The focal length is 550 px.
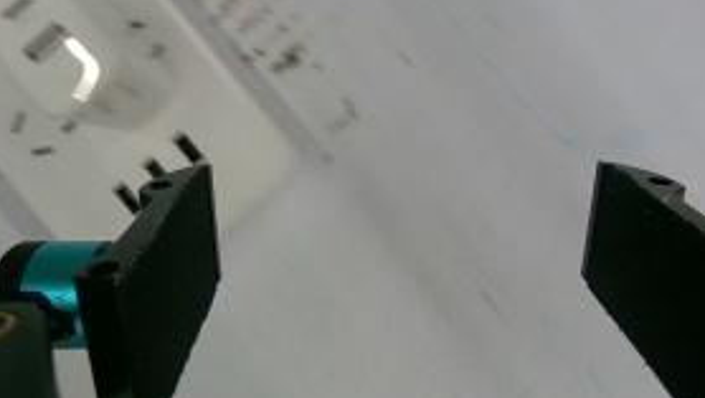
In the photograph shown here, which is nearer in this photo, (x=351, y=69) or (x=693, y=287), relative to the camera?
(x=693, y=287)

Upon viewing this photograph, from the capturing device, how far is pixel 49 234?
0.223m

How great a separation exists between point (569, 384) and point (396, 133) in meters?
0.123

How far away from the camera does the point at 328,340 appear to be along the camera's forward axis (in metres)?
0.226

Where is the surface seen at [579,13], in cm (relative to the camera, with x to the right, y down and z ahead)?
(9.3, -7.6, 22.4)

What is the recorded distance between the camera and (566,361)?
228 millimetres

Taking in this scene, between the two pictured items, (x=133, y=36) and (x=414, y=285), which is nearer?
(x=133, y=36)

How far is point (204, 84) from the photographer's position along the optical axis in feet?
0.634

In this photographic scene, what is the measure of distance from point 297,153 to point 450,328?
94 millimetres

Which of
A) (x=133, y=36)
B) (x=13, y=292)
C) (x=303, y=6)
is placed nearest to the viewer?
(x=13, y=292)

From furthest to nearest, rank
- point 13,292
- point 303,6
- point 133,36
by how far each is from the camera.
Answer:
point 303,6 → point 133,36 → point 13,292

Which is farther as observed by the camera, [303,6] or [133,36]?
[303,6]

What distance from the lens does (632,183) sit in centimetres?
9.2

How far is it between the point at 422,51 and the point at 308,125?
0.182 feet

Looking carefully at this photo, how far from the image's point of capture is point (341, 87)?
0.223m

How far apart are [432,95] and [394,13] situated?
0.037 metres

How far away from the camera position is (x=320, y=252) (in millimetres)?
225

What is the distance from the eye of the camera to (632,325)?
93 mm

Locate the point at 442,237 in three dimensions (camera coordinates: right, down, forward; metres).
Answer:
(0.036, 0.015, 0.225)

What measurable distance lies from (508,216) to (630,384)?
8.4 centimetres

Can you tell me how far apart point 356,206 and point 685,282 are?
0.500 feet

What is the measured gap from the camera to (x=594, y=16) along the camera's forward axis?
22.4 cm

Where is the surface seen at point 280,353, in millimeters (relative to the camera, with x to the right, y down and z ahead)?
(-29, 62, 226)
